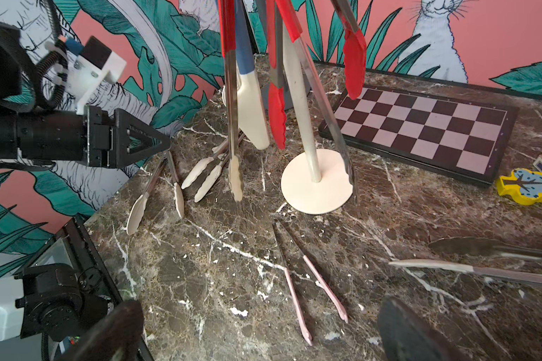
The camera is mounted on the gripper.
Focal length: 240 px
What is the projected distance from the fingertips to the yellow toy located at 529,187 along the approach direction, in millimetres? 229 mm
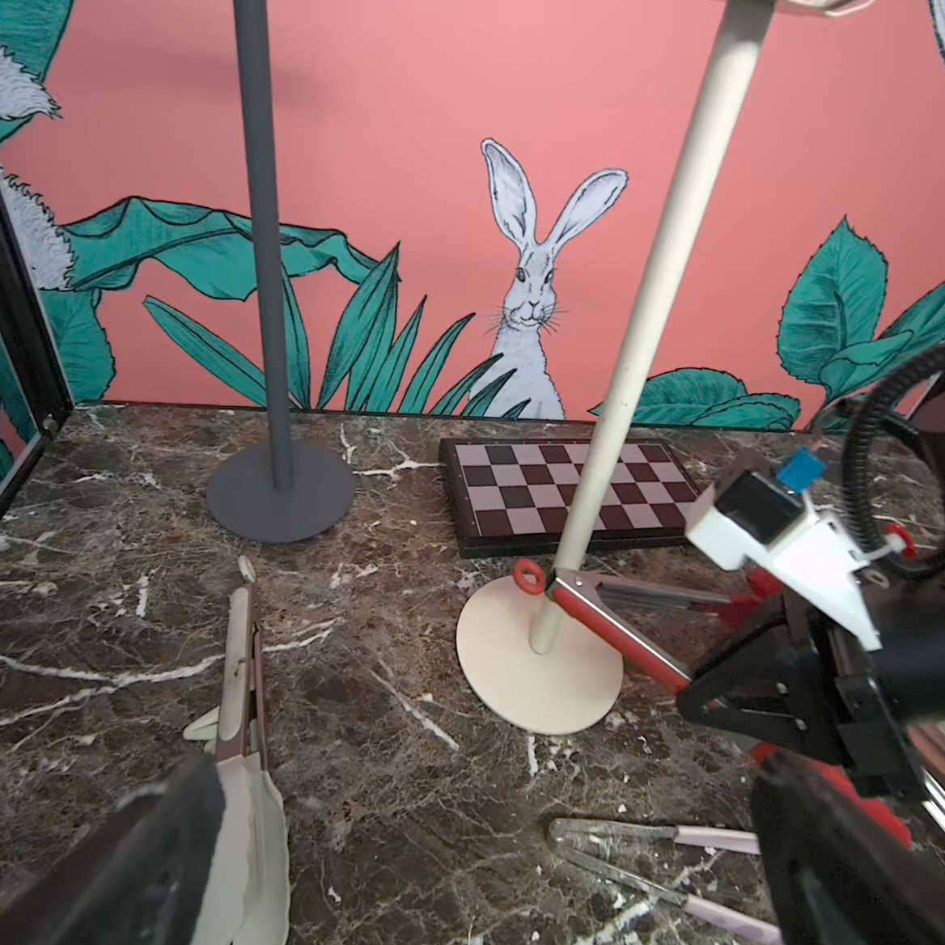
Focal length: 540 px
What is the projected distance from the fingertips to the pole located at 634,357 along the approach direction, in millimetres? 226 mm
